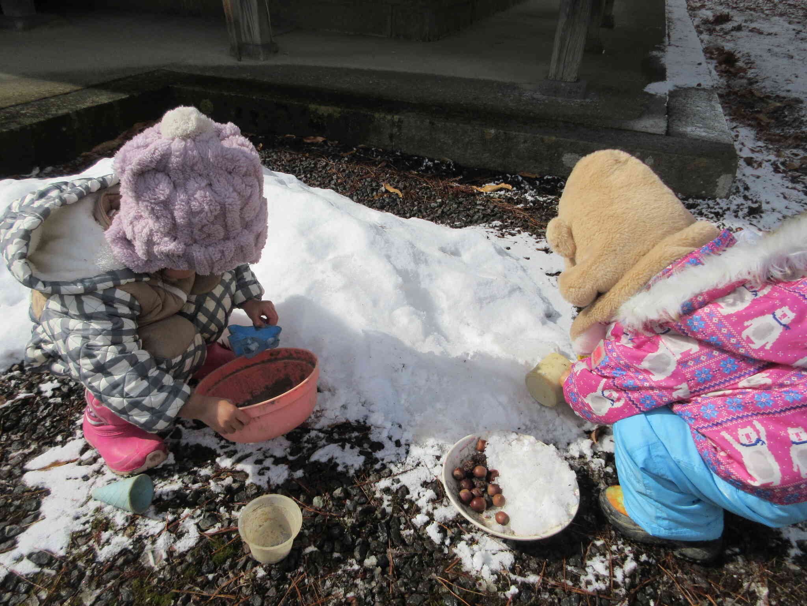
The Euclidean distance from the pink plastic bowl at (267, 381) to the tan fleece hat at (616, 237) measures twenty-five inches.
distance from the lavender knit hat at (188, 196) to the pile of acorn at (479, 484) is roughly twenty-four inches
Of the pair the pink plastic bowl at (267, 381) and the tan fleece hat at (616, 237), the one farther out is the pink plastic bowl.
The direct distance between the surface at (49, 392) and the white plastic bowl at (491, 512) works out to thirty-one inches.
